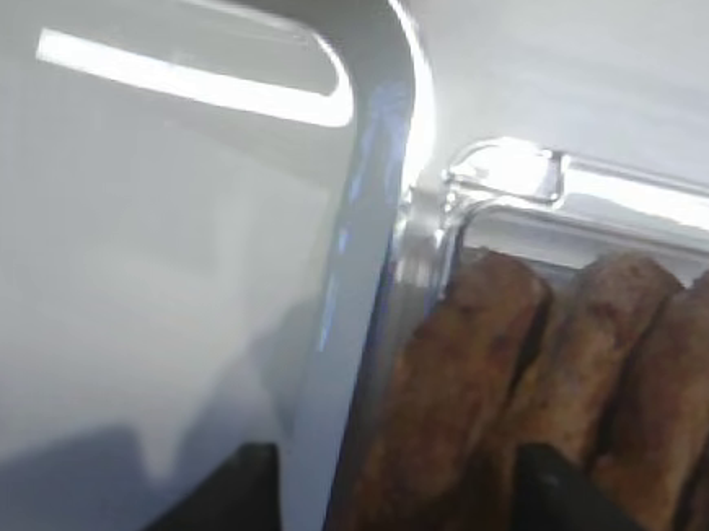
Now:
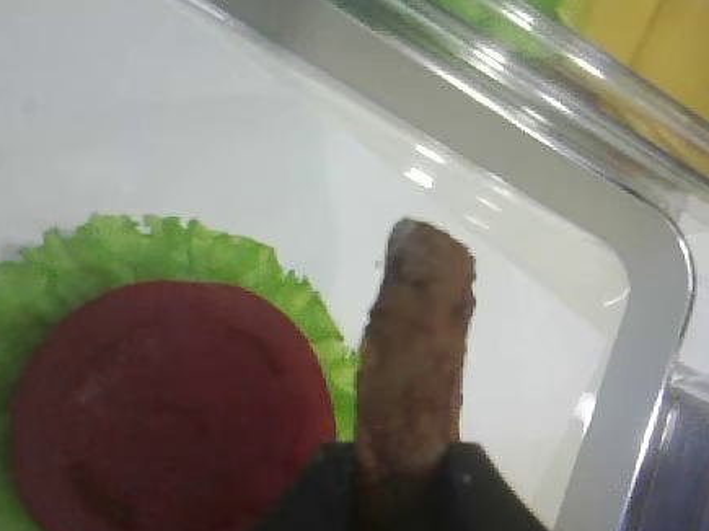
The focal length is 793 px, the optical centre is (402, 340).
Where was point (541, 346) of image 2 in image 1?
[195, 232]
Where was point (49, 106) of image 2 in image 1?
out of view
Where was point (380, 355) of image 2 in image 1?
moved
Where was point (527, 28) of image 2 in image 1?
out of view
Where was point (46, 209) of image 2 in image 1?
out of view
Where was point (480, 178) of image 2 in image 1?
out of view
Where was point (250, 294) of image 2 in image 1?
out of view
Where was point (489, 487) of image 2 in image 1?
on the gripper
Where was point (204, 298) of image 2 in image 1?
out of view
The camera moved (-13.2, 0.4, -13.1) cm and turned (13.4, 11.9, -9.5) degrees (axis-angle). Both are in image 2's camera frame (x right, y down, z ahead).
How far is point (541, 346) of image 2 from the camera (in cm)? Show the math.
Same point in image 1: (195, 232)
Lens distortion: small
Without the rotation = (195, 232) rotated by (-13.4, -11.9, 9.5) degrees = (16, 368)
Parallax in x = 16 - 541 = -525 px
Pixels from centre = 16 - 402 = -386 px
Depth = (focal length × move right - pixels from centre × move ahead) / parallax = (793 × (-13.2) - (-386) × (-13.1)) / (-525) = (-10467.6 - 5056.6) / (-525) = -15524.2 / (-525) = 29.6 cm
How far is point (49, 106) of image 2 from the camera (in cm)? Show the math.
Same point in image 1: out of view, so can't triangulate
Depth ≈ 23.3 cm
